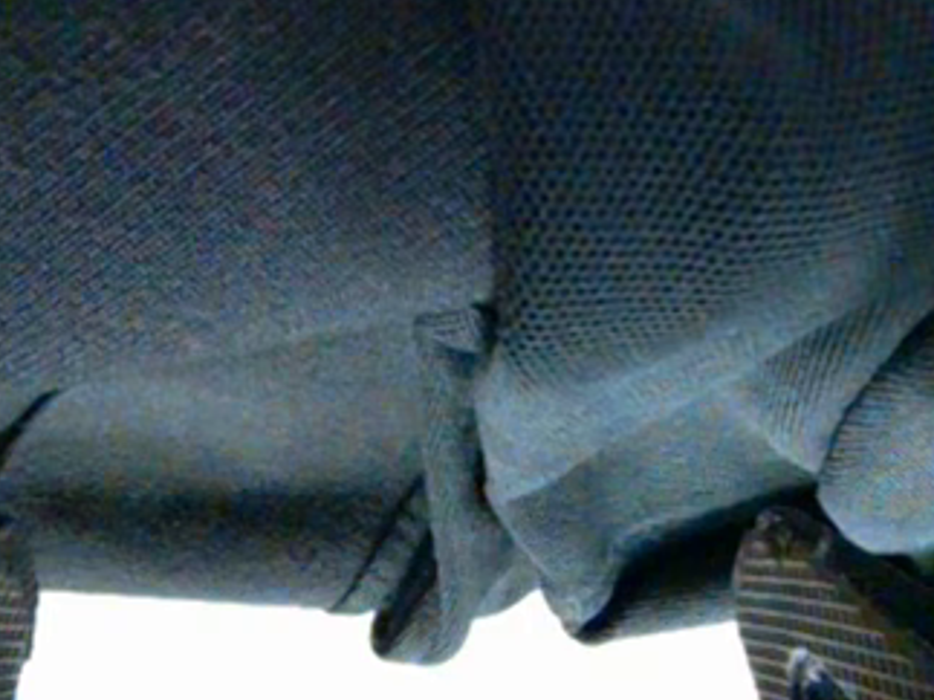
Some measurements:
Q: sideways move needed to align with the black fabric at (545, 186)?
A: 1.2 cm right
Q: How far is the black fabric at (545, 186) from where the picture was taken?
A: approx. 6.5 cm
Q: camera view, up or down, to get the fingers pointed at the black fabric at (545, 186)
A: up
